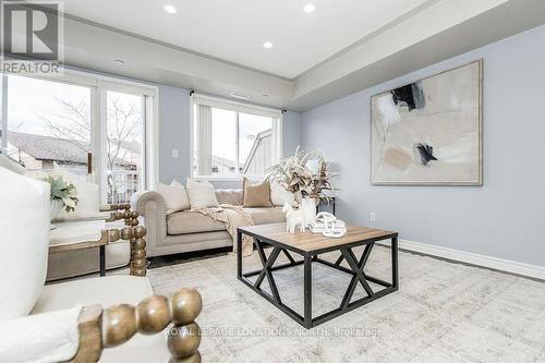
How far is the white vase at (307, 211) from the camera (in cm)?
214.5
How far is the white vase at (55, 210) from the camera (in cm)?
138.2
